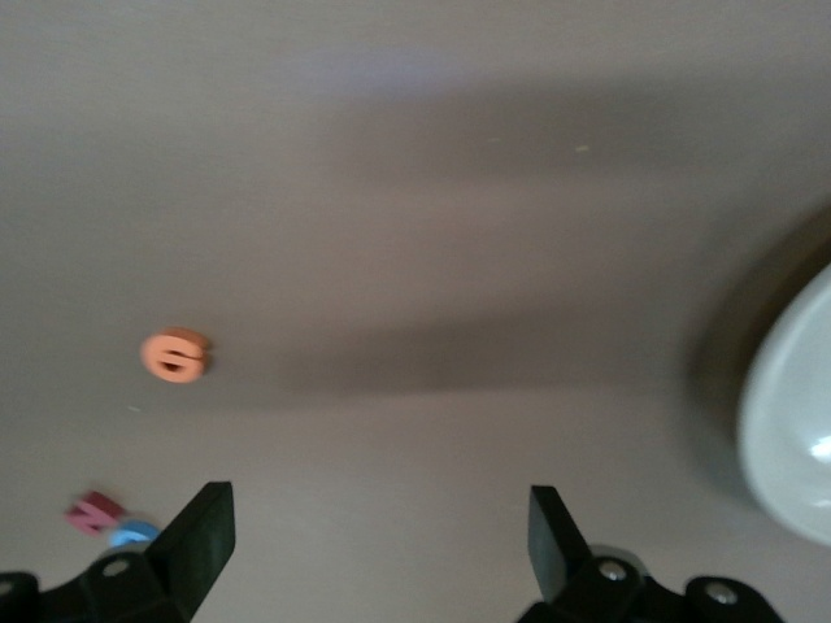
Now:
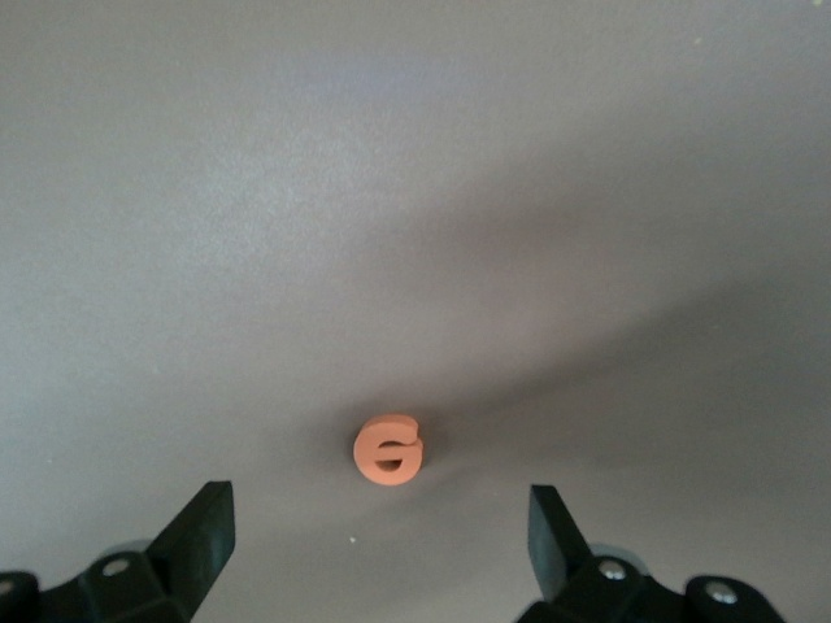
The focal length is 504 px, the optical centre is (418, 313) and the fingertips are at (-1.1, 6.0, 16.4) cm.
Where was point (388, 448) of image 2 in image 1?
[172, 355]
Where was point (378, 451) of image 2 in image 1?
[163, 355]
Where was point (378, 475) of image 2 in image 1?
[159, 373]
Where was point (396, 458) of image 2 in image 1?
[178, 364]
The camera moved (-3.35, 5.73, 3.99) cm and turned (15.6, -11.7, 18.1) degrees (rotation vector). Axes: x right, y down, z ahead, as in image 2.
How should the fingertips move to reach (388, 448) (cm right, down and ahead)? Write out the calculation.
Same point in image 1: (172, 355)
Lens distortion: small
With the camera's turn undone = (172, 355) rotated by (-15.6, 11.7, -18.1) degrees = (321, 551)
Parallax in y = 551 - 448 = 103 px
Pixels from centre = 551 - 313 = 238 px
Depth = (focal length * move down - pixels from centre * move ahead) / parallax = (504 * 5.73 - 238 * 3.99) / 103 = (2887.92 - 949.62) / 103 = 1938.3 / 103 = 18.8 cm
Right of the camera = (x - centre x) * depth / focal length = (388 - 418) * 18.8 / 504 = -1.1 cm
Down from the camera = (y - centre y) * depth / focal length = (448 - 313) * 18.8 / 504 = 5.0 cm
From the fingertips = (right, down, depth) - fingertips = (-1.1, 5.0, 18.8) - (-1.1, 6.0, 16.4) = (0.0, -1.0, 2.4) cm
Between the fingers? no
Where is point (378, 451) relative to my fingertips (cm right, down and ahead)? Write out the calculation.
Same point in image 1: (163, 355)
Lens distortion: small
With the camera's turn undone = (163, 355) rotated by (-15.6, 11.7, -18.1) degrees = (313, 553)
Parallax in y = 553 - 451 = 102 px
Pixels from centre = 553 - 313 = 240 px
Depth = (focal length * move down - pixels from centre * move ahead) / parallax = (504 * 5.73 - 240 * 3.99) / 102 = (2887.92 - 957.6) / 102 = 1930.32 / 102 = 18.9 cm
Right of the camera = (x - centre x) * depth / focal length = (378 - 418) * 18.9 / 504 = -1.5 cm
Down from the camera = (y - centre y) * depth / focal length = (451 - 313) * 18.9 / 504 = 5.2 cm
From the fingertips = (right, down, depth) - fingertips = (-1.5, 5.2, 18.9) - (-1.1, 6.0, 16.4) = (-0.4, -0.8, 2.5) cm
Between the fingers? no
